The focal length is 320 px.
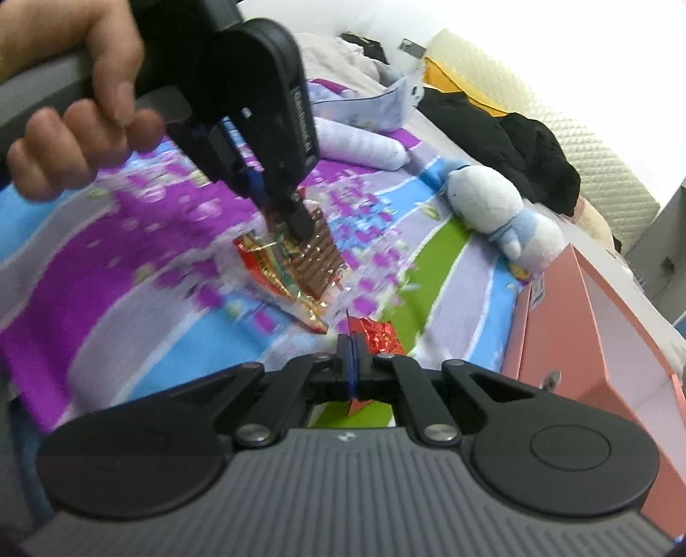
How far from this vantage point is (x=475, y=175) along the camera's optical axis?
0.475 m

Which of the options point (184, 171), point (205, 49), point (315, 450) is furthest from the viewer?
point (184, 171)

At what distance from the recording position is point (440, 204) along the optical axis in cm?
53.0

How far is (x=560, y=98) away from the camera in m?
1.434

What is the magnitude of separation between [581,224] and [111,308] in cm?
135.7

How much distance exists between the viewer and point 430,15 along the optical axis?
1567 mm

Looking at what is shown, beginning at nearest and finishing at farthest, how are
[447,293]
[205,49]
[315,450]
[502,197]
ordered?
[315,450], [205,49], [447,293], [502,197]

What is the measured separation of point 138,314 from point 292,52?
6.61 inches

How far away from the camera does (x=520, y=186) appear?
2.370 ft

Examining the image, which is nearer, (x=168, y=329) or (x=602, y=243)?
(x=168, y=329)

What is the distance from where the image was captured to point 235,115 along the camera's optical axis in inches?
5.38

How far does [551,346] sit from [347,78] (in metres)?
0.781

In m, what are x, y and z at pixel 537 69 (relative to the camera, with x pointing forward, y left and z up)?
(1.426, -1.162, 1.209)

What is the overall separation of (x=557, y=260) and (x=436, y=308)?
222 mm

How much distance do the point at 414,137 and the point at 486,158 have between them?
0.269m

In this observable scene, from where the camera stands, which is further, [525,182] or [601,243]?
[601,243]

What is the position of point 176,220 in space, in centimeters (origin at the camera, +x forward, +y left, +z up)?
(23.4, 14.1, 3.7)

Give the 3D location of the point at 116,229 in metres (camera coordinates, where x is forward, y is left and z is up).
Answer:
(0.194, 0.176, 0.028)

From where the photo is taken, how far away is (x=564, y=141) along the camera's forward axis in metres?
1.476

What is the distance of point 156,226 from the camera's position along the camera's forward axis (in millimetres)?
218

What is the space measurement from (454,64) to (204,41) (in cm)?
200.3

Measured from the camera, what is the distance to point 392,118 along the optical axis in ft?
1.662

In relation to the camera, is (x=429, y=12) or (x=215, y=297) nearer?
(x=215, y=297)
